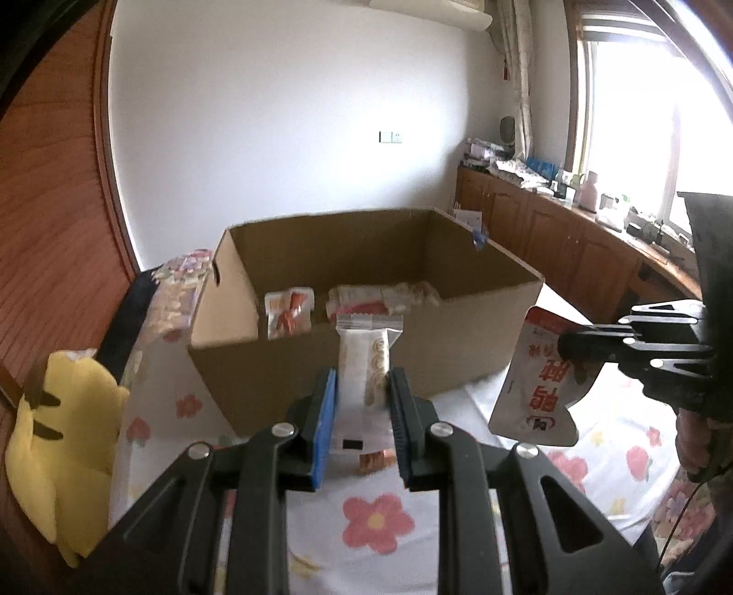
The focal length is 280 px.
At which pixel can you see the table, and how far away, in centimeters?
[376, 526], 16.6 centimeters

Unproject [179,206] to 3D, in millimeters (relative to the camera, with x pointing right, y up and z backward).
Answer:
(-1256, 661, -1536)

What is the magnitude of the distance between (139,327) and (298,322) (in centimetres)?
62.7

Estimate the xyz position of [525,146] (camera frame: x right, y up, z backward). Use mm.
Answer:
(1147, 1113, -1525)

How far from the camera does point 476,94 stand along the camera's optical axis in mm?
1620

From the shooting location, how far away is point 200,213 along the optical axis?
1.624 m

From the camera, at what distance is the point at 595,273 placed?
1062 millimetres

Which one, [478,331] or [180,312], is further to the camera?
[180,312]

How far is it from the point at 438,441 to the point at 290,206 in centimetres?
195.5

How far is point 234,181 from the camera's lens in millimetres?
1590

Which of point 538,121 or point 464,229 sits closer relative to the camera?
point 464,229

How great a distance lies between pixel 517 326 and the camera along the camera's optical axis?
0.830 ft

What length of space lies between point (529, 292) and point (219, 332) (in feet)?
0.918

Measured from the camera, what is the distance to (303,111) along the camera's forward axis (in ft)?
4.789

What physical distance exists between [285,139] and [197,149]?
58.6 centimetres

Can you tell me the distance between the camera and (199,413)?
9.54 inches

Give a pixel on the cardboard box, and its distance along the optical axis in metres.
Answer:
[451, 347], 0.231 metres

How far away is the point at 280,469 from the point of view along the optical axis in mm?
68

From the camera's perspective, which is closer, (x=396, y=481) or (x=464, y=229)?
(x=396, y=481)
